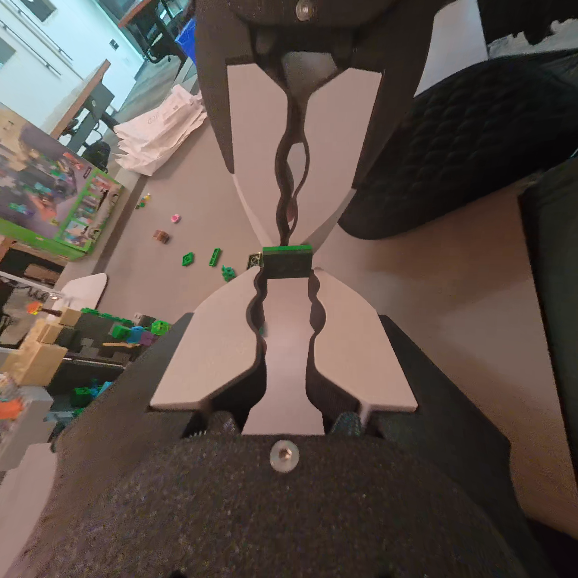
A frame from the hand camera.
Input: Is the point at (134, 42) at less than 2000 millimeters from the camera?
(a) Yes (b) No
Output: b
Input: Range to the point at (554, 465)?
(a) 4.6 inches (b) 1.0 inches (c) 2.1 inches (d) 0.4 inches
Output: a
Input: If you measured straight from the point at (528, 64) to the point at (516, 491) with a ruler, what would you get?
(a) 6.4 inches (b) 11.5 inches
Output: b
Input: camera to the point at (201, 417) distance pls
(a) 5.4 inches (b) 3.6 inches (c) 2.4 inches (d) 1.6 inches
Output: c
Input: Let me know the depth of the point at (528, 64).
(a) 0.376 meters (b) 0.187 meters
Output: b
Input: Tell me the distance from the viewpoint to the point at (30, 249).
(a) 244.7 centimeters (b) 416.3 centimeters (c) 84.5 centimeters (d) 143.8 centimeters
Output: d
